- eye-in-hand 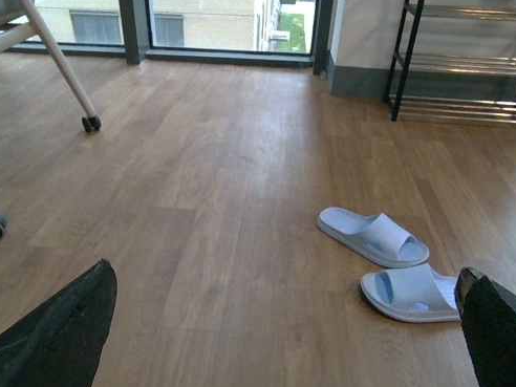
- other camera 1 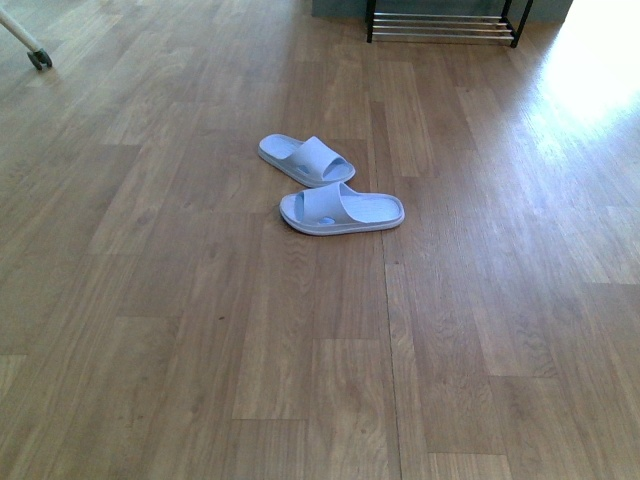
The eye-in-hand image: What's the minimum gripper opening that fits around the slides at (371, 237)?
9.6 cm

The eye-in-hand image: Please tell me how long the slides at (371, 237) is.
22.5 cm

